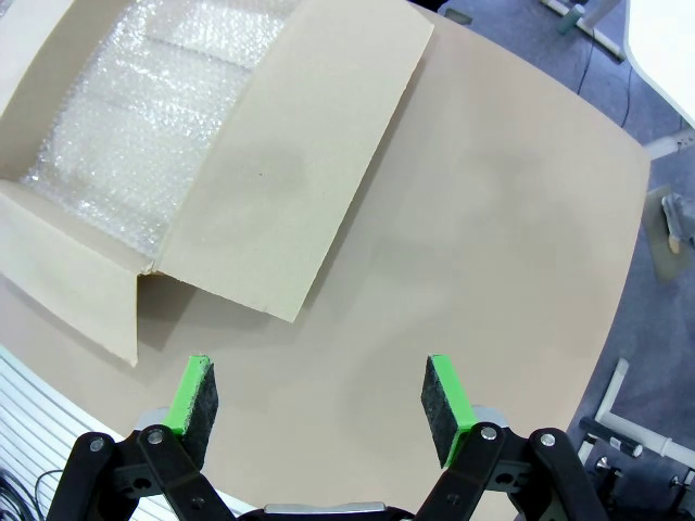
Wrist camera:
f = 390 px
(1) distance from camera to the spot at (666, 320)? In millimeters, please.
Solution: 1363 mm
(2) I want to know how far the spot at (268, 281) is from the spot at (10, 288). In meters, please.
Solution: 0.352 m
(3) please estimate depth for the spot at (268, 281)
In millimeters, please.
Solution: 322 mm
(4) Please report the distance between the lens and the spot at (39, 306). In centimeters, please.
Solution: 35.6 cm
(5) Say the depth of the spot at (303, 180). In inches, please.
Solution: 12.5 in
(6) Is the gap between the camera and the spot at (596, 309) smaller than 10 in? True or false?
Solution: false
